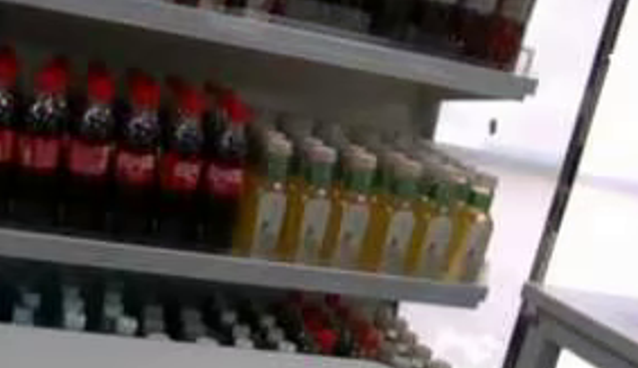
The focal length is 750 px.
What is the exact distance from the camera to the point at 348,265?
4.073ft

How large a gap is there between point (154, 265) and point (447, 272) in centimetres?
50.4

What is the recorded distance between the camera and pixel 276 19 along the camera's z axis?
1.16 m

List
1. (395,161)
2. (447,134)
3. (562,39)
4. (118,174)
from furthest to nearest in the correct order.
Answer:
(562,39), (447,134), (395,161), (118,174)

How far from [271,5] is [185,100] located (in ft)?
0.63

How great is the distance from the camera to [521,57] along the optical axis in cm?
133.3

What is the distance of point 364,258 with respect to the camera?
4.119 feet

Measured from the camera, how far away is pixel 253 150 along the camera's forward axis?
1208 millimetres

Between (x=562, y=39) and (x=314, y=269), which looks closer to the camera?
(x=314, y=269)

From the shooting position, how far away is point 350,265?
1242 mm

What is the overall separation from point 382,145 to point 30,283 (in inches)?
26.40

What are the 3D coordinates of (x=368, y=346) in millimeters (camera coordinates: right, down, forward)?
(82, 277, 1276)

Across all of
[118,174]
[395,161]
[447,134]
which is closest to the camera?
[118,174]

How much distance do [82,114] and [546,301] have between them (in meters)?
0.73

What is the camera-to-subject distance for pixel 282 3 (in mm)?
1171

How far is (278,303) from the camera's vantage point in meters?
1.42

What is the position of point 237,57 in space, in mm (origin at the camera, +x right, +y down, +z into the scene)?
(-159, -236, 1449)

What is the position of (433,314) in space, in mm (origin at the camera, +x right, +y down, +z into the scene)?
(285, 334, 1931)

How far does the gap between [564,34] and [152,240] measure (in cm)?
119.2

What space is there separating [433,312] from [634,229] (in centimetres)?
67.2

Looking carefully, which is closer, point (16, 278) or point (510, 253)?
point (16, 278)

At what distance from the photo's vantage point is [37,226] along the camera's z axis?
1070mm

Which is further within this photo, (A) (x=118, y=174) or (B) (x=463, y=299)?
(B) (x=463, y=299)
